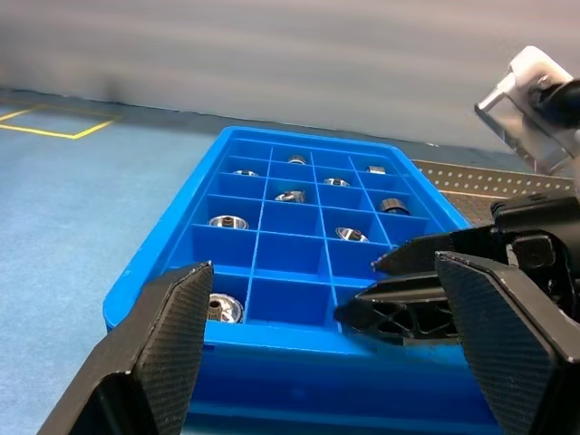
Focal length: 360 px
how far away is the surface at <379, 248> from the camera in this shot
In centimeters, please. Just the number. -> 26.1
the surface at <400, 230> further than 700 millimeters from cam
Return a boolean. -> false
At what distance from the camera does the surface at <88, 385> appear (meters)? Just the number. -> 0.058
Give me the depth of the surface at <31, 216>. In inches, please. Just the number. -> 13.1
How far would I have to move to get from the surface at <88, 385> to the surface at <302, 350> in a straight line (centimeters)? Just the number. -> 9.8
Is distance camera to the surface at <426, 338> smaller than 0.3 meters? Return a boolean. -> true
